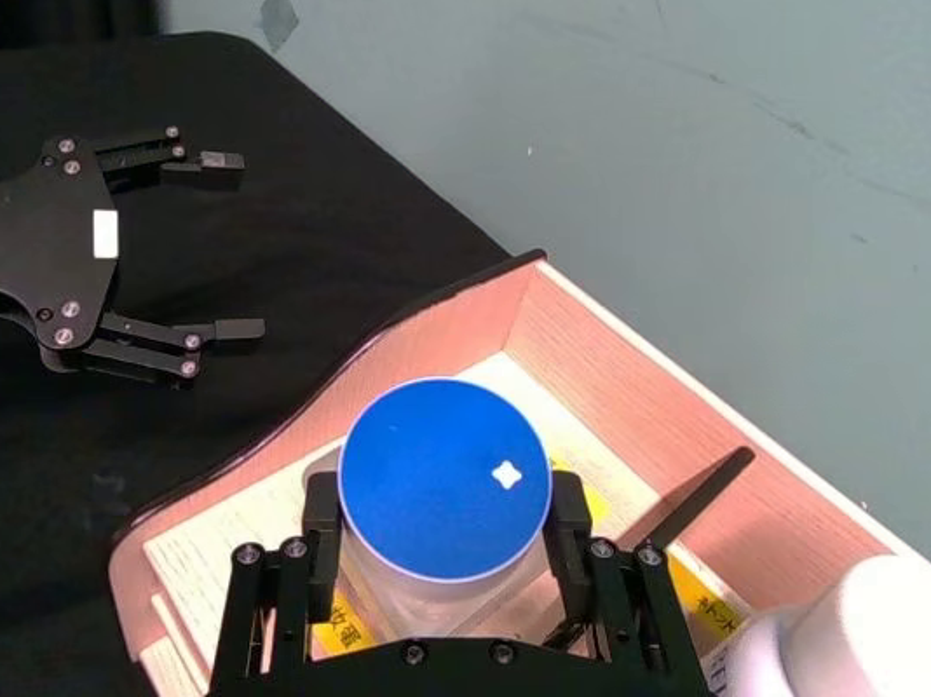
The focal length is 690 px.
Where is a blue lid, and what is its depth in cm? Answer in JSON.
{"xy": [445, 478], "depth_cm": 15.1}
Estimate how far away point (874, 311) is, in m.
0.346
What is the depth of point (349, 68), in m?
0.626
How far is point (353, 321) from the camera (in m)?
0.441
